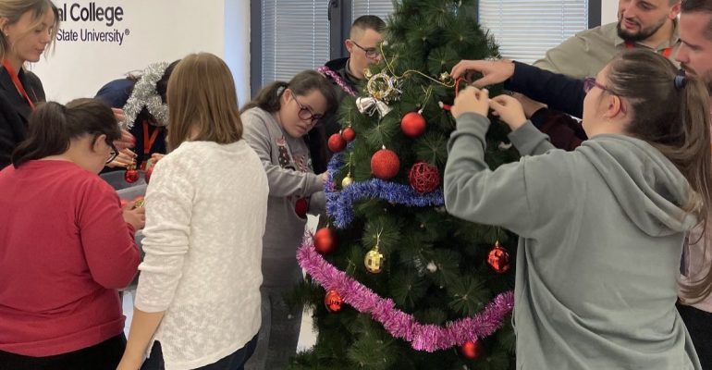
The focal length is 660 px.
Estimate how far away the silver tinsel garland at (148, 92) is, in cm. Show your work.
Opposite edges: (158, 62), (158, 126)
Actual span ~ 27.8 cm
Apparent span = 126 - 62 = 64 px
Distance = focal length * actual span / apparent span = 660 * 27.8 / 64 = 286.7 cm
